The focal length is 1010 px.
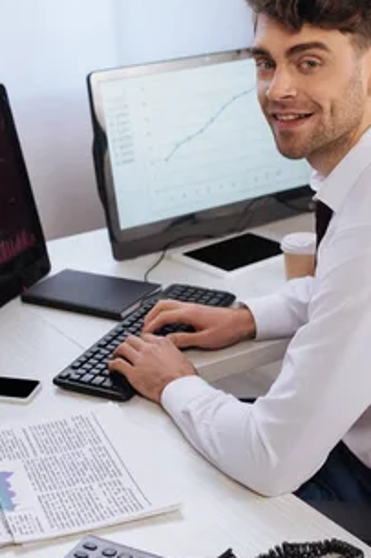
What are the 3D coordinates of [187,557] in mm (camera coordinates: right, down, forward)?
(2, 324, 1209)

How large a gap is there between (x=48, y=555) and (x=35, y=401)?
16.2 inches

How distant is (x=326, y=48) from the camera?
148 cm

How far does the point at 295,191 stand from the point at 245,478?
1286 mm

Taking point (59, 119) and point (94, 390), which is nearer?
point (94, 390)

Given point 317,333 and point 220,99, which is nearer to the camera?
point 317,333

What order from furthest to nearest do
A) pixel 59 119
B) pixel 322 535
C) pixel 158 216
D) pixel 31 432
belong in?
pixel 59 119, pixel 158 216, pixel 31 432, pixel 322 535

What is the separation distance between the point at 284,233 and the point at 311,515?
1171 mm

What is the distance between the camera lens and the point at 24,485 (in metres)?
1.35

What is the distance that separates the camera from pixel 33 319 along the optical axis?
6.35 ft

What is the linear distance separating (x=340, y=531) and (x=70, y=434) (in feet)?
1.41

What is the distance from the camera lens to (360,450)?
1.58 meters

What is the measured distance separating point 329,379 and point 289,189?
1248 millimetres

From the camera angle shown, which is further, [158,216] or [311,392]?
[158,216]

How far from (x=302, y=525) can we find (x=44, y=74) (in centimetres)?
170

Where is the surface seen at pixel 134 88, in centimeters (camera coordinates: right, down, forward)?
(-11, -42, 221)

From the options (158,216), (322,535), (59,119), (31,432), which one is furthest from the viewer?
(59,119)

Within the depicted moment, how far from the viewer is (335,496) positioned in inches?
64.5

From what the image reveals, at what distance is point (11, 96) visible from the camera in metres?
2.62

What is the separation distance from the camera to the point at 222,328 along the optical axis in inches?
70.2

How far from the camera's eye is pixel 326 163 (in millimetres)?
1553

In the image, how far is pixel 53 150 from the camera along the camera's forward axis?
9.04 ft

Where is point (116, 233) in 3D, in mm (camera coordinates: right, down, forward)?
(-153, -101, 2219)
